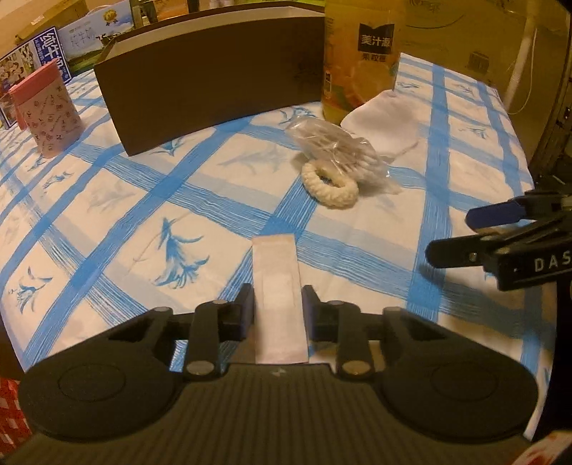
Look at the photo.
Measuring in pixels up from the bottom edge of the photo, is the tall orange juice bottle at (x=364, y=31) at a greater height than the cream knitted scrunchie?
Yes

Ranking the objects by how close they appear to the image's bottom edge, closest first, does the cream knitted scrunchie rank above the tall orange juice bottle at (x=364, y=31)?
Yes

